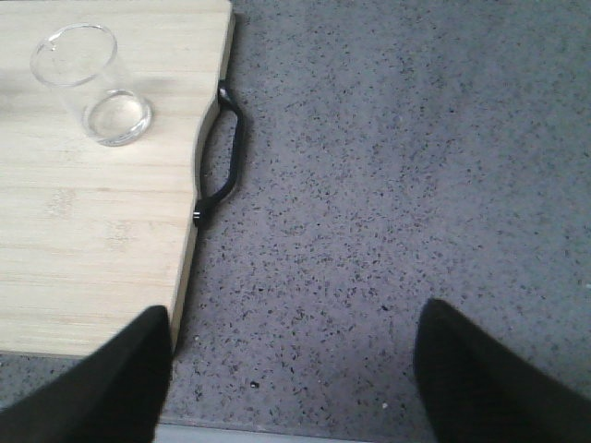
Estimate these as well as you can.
How far forward, along the gripper's axis, is the black handle at <206, 203> from the tips of the jaws in m?
0.167
Is the arm lined up on the black handle at <206, 203>, give or take 0.04 m? Reply YES or NO.
NO.
